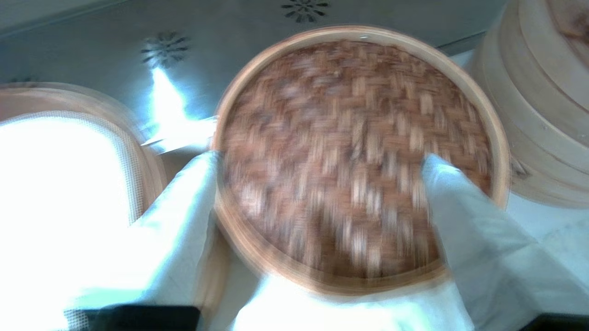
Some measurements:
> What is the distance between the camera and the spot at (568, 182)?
Approximately 31.8 cm
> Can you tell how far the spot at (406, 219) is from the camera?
Approximately 24.4 cm
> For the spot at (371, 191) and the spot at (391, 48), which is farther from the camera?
The spot at (391, 48)
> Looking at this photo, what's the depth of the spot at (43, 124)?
Approximately 26.8 cm
